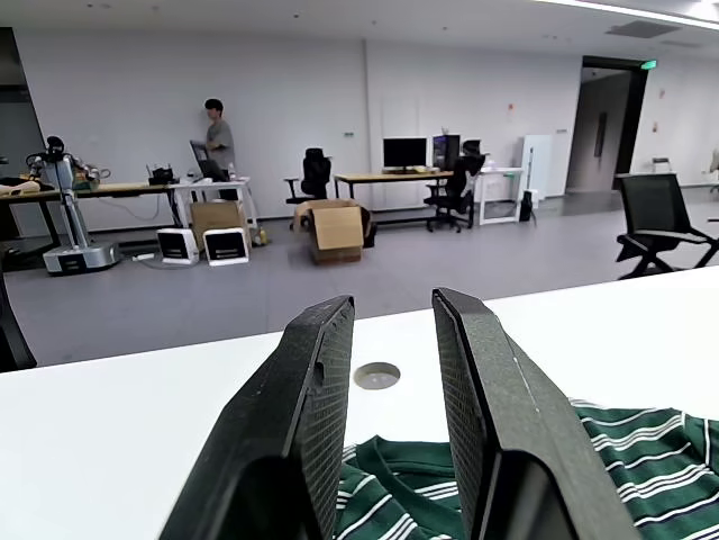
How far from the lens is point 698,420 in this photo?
0.296 m

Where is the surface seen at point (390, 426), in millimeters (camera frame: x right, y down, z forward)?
(16, 131, 322)

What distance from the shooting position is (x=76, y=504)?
26.4cm

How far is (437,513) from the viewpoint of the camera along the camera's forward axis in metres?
0.237

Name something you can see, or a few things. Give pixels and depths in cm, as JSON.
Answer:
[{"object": "collar", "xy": [393, 474], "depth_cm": 26.3}]

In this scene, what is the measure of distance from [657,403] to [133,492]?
481 millimetres

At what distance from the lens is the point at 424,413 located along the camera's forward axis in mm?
339

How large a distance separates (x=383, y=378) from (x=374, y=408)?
5.2 centimetres

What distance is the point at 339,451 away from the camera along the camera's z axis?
7.6 cm

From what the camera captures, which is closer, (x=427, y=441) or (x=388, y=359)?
(x=427, y=441)

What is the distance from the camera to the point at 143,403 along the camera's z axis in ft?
1.202

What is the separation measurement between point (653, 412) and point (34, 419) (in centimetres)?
61.1

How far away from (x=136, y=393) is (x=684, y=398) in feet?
1.904

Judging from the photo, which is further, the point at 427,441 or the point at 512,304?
the point at 512,304

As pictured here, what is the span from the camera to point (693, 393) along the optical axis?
13.82 inches

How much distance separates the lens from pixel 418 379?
0.391m

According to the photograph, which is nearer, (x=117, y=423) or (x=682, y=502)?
(x=682, y=502)

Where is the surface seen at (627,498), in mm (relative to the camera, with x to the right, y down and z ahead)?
(185, 153, 245)
